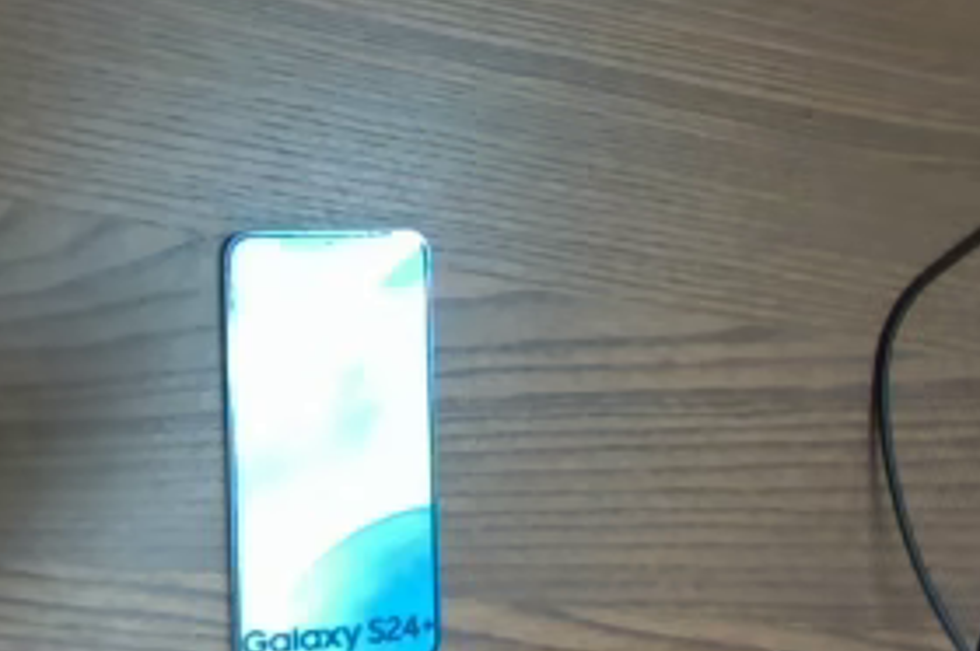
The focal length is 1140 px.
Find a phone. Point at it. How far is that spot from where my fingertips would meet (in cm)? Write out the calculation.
Where the fingertips would meet: at (355, 650), depth: about 9.5 cm
Phone: at (330, 292), depth: about 41.1 cm
Ahead = object depth - fingertip depth = 41.1 - 9.5 = 31.6 cm
Right of the fingertips: about -1.2 cm
Down from the fingertips: about -1.8 cm
Straight-line distance = sqrt(ahead^2 + right^2 + down^2) = sqrt(31.6^2 + (-1.2)^2 + (-1.8)^2) = 31.7 cm
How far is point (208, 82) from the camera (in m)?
0.412
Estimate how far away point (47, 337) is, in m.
0.392
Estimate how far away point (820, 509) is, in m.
0.472
